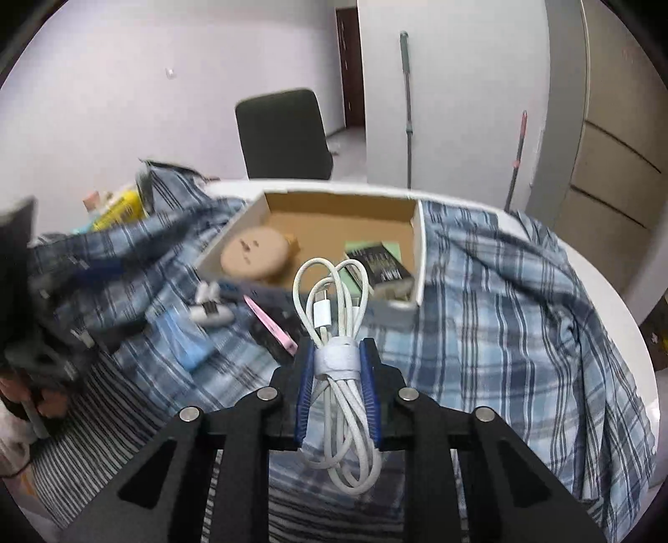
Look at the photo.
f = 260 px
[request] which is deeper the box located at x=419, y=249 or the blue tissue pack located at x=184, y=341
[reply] The farther one is the box.
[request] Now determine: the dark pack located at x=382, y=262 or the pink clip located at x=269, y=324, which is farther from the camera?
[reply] The dark pack, I'd say.
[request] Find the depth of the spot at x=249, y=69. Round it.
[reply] Maybe 168 cm.
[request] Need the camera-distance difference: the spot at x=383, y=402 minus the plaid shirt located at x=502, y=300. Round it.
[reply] That's about -17 cm.
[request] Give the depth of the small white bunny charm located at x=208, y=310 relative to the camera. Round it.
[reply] Roughly 23 cm.
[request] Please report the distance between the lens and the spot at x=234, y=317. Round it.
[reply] Around 26 cm.
